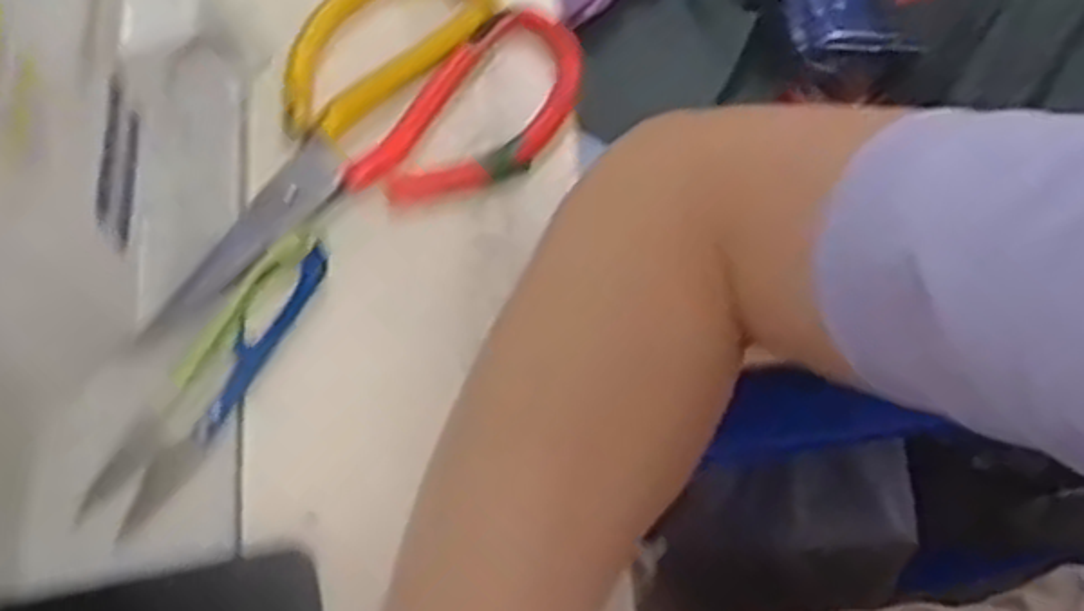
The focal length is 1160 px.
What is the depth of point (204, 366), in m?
0.388
